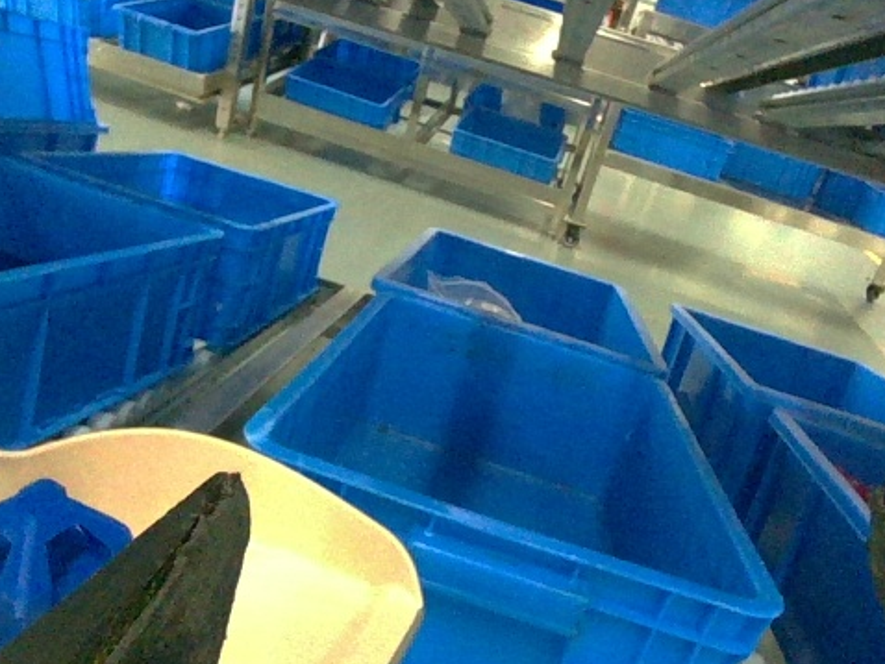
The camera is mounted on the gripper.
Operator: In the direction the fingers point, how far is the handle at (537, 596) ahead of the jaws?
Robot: Roughly 18 cm.
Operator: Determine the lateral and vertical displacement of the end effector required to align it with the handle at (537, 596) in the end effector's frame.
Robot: 3 cm right, then 26 cm down.
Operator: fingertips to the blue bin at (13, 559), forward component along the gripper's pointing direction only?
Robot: Roughly 6 cm.
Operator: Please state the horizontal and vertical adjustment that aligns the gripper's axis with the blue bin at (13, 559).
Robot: 13 cm left, then 9 cm down.
